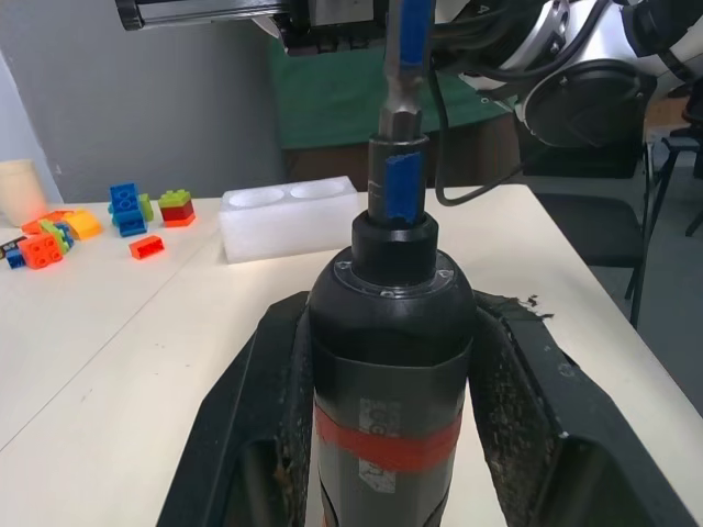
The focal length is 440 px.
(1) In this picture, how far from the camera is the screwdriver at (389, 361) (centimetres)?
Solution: Looking through the camera, the screwdriver at (389, 361) is about 7.2 cm away.
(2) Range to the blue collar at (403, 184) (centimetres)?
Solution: From where the picture was taken, the blue collar at (403, 184) is about 7.0 cm away.
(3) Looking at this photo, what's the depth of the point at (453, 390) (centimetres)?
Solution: The point at (453, 390) has a depth from the camera of 7.9 cm.
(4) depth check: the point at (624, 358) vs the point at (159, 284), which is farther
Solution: Measured from the camera, the farther of the point at (624, 358) and the point at (159, 284) is the point at (159, 284).
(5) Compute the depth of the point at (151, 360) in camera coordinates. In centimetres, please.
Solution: Seen from the camera, the point at (151, 360) lies at a depth of 31.5 cm.
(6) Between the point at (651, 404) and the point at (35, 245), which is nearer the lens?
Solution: Of the point at (651, 404) and the point at (35, 245), the one nearer the lens is the point at (651, 404).
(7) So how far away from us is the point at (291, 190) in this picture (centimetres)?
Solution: The range from the camera to the point at (291, 190) is 48.4 cm.
